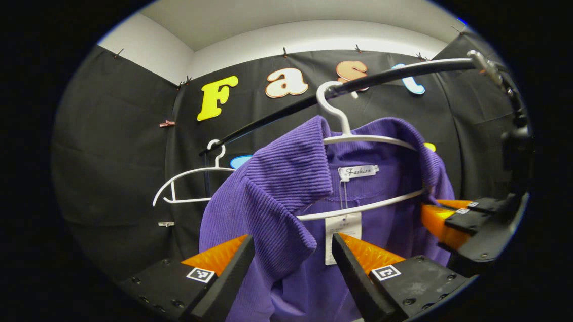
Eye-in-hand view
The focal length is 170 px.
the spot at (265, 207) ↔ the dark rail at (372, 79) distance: 8.0 inches
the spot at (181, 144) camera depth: 33.6 inches
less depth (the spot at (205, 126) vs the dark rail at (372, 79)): The dark rail at (372, 79)
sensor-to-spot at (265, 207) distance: 5.8 inches
